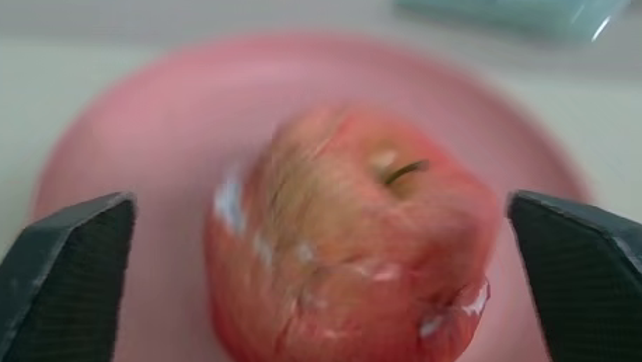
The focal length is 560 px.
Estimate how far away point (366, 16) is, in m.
0.334
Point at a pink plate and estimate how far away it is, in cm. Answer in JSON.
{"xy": [175, 148], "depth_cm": 23.7}
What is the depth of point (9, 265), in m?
0.069
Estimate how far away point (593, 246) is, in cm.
7.6
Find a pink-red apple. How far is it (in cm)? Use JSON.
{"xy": [349, 253], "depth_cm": 12.3}
